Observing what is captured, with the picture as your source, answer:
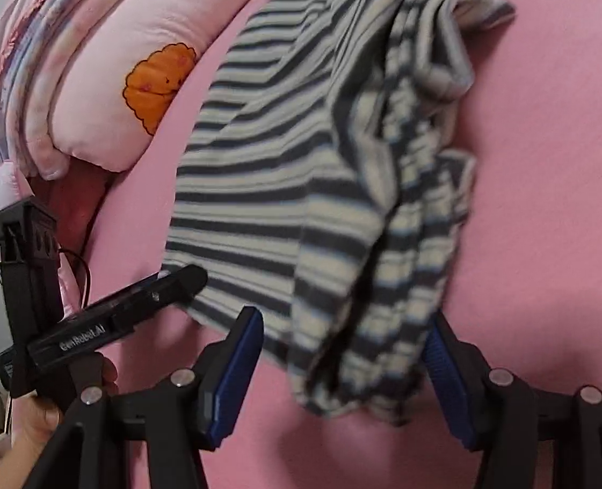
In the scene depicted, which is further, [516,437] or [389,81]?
[389,81]

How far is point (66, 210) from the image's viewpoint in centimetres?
59.5

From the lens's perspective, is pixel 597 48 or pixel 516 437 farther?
pixel 597 48

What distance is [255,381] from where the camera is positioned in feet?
0.562

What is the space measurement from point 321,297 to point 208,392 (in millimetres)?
50

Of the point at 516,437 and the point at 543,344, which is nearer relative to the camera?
the point at 516,437

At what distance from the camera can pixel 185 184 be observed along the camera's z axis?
8.96 inches

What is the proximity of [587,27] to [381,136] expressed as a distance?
0.145 metres

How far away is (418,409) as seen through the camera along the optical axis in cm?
10.9

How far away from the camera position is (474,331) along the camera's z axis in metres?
0.106

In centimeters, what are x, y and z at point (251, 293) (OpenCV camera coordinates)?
(-2.7, 2.7, 17.5)

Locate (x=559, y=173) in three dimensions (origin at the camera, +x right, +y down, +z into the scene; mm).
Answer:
(101, -27, 98)

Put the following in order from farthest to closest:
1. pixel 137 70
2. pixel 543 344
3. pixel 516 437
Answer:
pixel 137 70, pixel 543 344, pixel 516 437

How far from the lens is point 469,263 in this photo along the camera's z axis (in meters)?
0.116

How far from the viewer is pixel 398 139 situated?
0.111m

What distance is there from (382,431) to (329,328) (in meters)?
0.053

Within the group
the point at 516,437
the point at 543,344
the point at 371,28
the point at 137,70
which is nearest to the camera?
the point at 516,437

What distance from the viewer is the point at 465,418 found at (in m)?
0.063

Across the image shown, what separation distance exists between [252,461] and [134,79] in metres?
0.597

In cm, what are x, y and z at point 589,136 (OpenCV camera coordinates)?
(11.7, -4.4, 9.0)

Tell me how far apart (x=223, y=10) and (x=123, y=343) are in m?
0.641

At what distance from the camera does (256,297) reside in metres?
0.171

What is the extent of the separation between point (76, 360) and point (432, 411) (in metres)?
0.205
